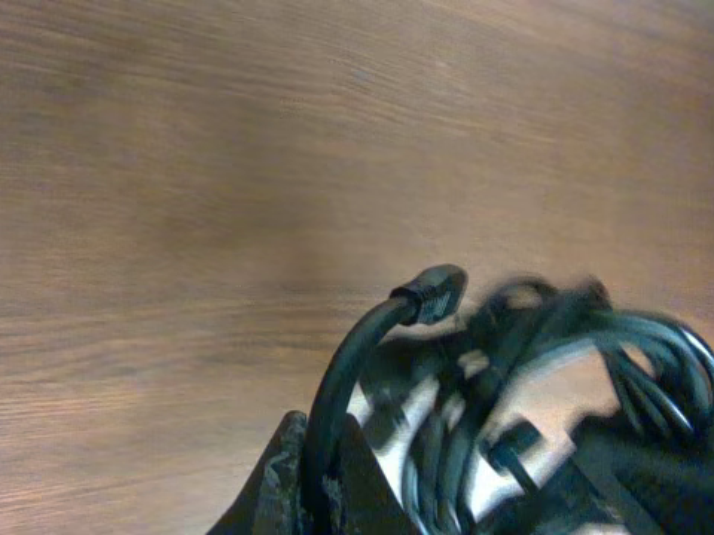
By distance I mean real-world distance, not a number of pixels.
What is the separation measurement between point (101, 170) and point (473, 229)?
0.921 ft

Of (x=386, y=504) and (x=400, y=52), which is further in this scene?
(x=400, y=52)

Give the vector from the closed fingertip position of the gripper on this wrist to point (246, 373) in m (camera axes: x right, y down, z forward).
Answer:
(-0.064, 0.034, 0.210)

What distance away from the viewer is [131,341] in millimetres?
271

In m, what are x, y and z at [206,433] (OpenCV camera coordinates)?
(-0.093, 0.102, 0.290)

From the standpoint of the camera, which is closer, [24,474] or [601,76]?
[24,474]

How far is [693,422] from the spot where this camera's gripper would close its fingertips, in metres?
0.179

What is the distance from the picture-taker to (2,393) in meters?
0.238

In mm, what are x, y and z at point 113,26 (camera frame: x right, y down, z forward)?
(-142, -142, 273)

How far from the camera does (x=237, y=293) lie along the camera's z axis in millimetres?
304

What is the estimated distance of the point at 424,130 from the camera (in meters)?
0.386

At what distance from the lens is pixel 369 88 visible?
1.186 feet

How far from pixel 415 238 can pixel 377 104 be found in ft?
0.345

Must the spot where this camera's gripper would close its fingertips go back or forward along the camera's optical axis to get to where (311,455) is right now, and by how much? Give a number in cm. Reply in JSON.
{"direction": "back", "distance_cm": 1.8}

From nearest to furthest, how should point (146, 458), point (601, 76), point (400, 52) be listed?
1. point (146, 458)
2. point (400, 52)
3. point (601, 76)

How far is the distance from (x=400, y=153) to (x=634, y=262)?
0.306 metres

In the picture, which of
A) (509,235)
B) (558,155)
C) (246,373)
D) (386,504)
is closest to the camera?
(386,504)

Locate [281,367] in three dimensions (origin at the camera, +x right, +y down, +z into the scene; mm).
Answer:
(-50, 66, 317)

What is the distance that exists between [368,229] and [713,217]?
49.3 centimetres

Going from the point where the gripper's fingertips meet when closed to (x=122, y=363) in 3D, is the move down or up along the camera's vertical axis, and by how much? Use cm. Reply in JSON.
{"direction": "down", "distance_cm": 2.1}

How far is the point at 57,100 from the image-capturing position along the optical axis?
256mm

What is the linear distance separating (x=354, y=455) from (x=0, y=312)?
24.8cm

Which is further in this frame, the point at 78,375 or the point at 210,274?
the point at 210,274

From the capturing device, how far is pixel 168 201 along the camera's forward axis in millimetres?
285

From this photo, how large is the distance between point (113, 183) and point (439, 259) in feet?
0.788

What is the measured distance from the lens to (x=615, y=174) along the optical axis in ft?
1.673

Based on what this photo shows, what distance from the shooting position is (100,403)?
0.857 feet
